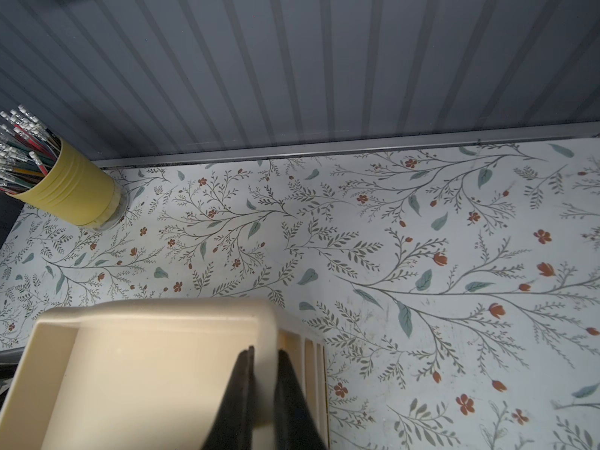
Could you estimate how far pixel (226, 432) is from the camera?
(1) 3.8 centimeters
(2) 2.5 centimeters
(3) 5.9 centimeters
3
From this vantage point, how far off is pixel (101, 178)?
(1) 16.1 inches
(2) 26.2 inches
1
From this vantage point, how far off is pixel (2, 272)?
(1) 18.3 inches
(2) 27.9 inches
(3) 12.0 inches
1
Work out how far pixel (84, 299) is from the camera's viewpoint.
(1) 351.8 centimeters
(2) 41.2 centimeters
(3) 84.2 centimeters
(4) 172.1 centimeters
2
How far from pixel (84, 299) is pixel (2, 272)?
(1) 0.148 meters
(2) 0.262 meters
2
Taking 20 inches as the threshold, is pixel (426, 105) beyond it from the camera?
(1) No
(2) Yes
1
